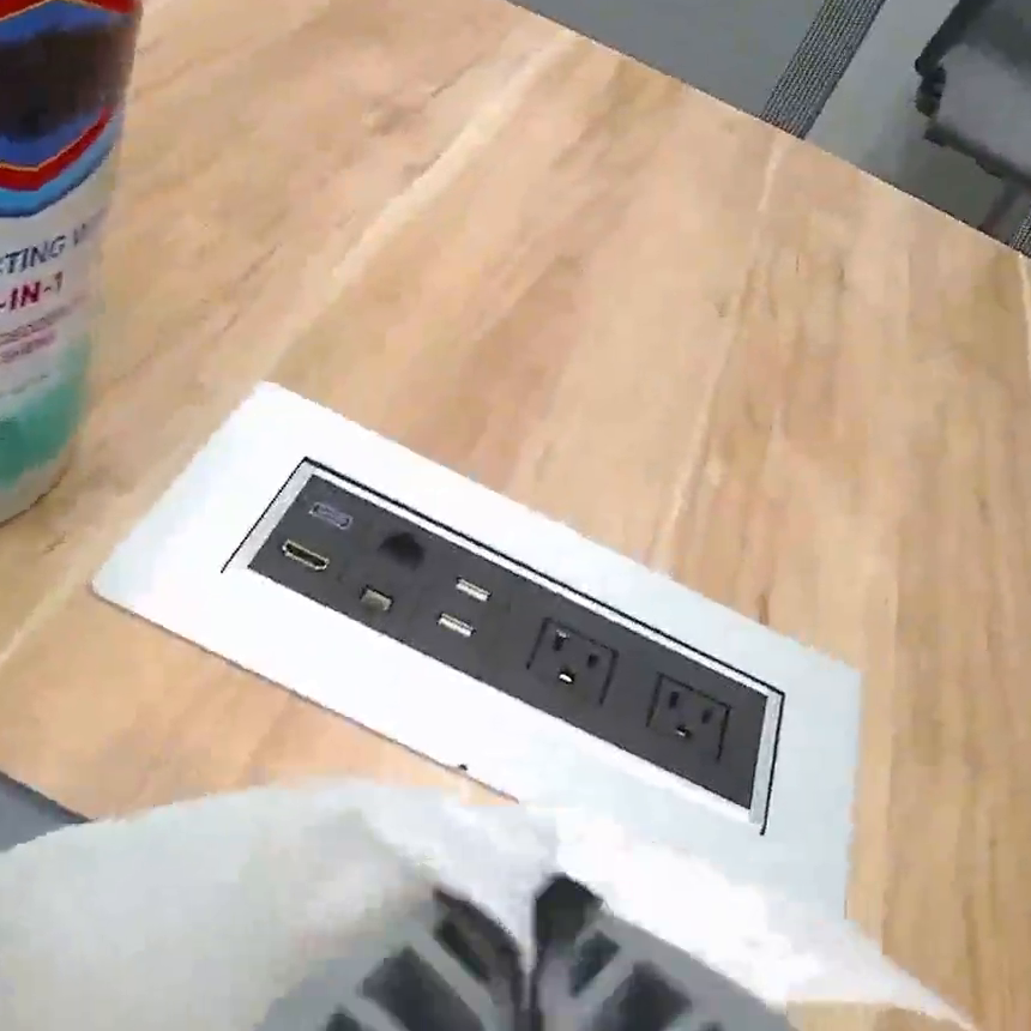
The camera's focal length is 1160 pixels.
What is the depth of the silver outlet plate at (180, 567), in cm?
38.0
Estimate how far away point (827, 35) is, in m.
0.859
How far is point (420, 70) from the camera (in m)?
0.647
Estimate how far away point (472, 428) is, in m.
0.447
